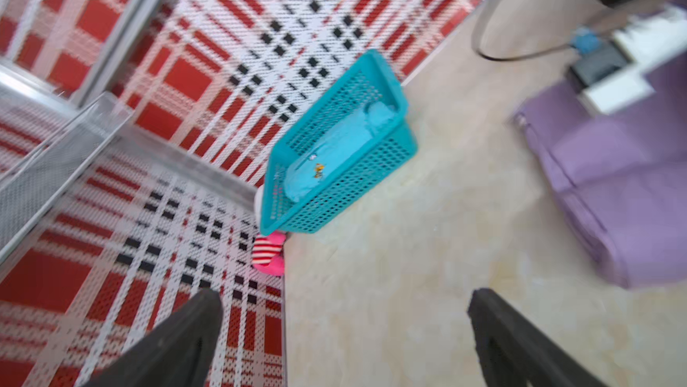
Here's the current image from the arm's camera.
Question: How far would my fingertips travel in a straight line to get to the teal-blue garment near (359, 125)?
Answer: 39.5 cm

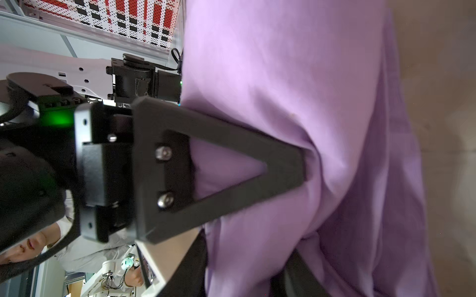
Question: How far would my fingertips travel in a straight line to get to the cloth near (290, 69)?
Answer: 8.6 cm

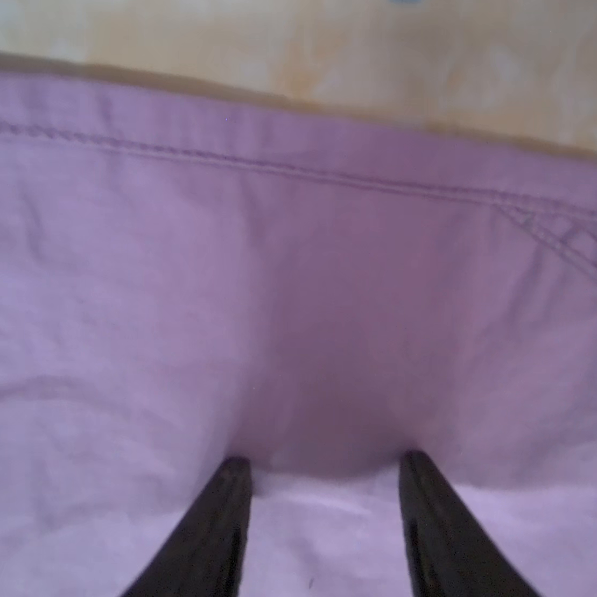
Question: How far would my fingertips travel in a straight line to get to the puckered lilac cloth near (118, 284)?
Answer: 6.9 cm

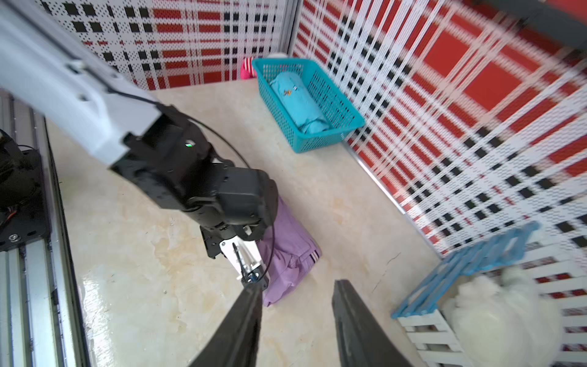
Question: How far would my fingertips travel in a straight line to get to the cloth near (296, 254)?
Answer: 37.7 cm

